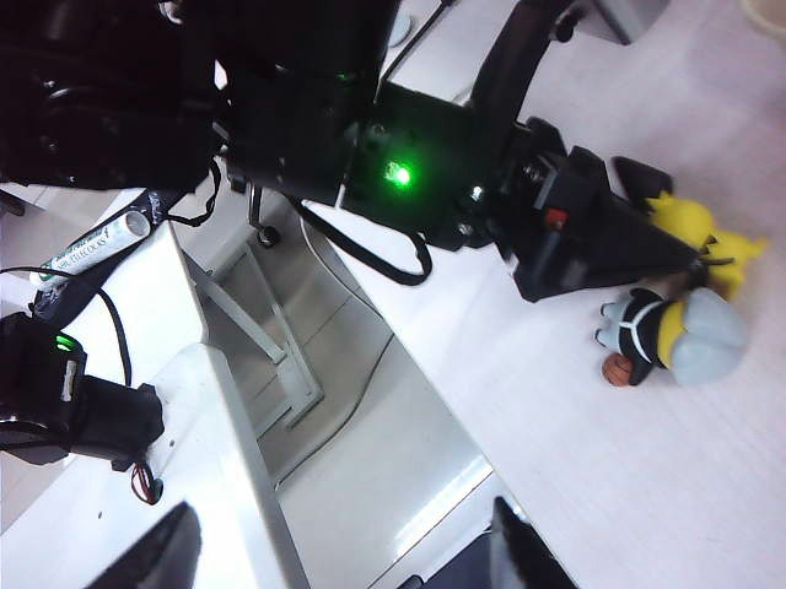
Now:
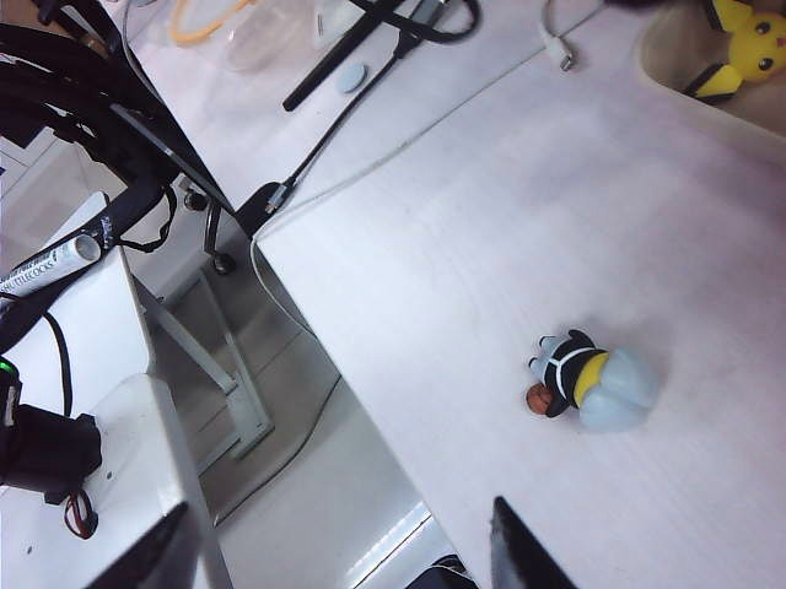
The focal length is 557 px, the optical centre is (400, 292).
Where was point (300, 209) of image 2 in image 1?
hidden
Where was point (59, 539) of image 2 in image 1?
[127, 504]
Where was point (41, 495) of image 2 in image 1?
[108, 462]
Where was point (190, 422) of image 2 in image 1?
[243, 391]
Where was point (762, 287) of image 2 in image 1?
out of view
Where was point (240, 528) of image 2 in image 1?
[295, 492]
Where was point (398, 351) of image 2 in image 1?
[458, 314]
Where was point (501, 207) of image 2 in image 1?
hidden
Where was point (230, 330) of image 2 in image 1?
[277, 302]
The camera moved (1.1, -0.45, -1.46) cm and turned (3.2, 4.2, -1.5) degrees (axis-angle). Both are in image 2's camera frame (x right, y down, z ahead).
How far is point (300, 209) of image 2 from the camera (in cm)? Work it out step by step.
Same point in image 1: hidden, so can't triangulate
Estimated depth ≈ 47.1 cm
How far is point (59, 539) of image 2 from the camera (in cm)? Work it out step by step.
Same point in image 1: (127, 504)
Lens distortion: small
Without the rotation = (127, 504) rotated by (-3.2, -4.2, 1.5) degrees = (61, 542)
Shift in y = 542 - 539 = 3 px, too small to triangulate
Estimated depth ≈ 42.9 cm
